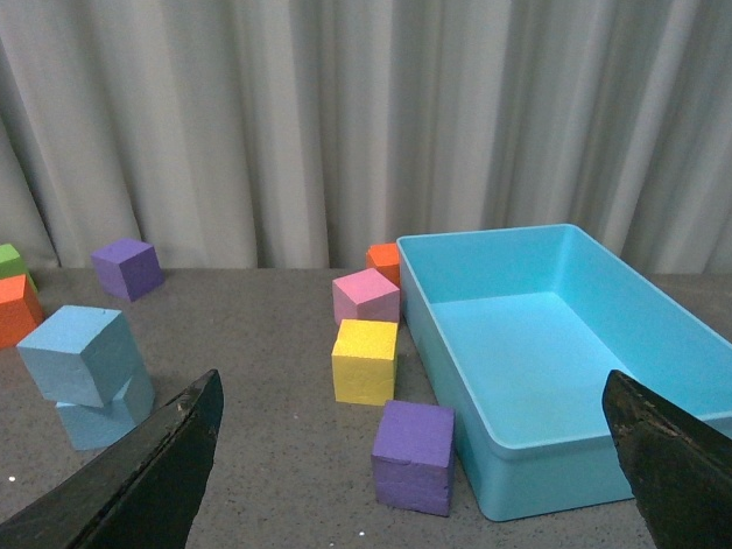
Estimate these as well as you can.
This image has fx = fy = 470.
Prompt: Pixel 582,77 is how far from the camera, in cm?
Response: 57.7 centimeters.

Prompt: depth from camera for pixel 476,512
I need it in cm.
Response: 36.4 centimeters.

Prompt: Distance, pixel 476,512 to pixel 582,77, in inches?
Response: 20.4 inches.

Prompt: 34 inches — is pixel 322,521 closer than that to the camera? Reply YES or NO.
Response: YES.

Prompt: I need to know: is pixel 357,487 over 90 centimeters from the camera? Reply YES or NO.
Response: NO.

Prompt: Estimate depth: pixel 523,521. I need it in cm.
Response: 35.7 centimeters.

